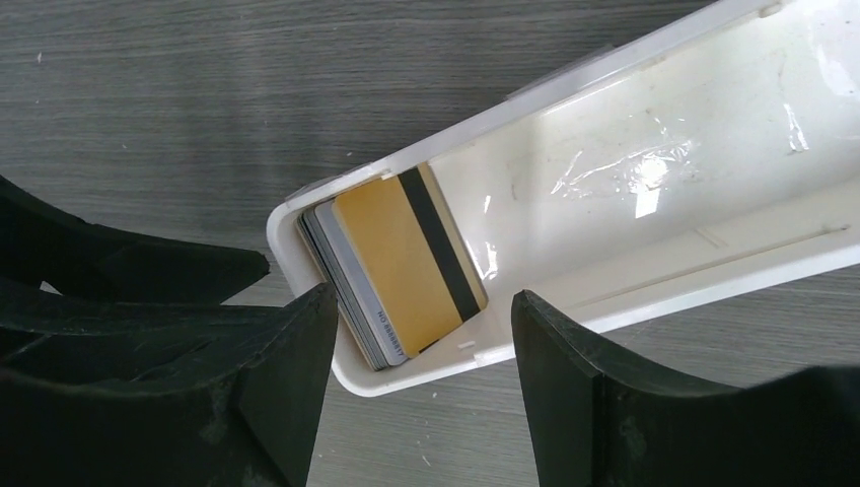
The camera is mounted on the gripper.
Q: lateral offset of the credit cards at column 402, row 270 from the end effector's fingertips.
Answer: left: 12 mm
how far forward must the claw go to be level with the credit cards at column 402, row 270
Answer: 47 mm
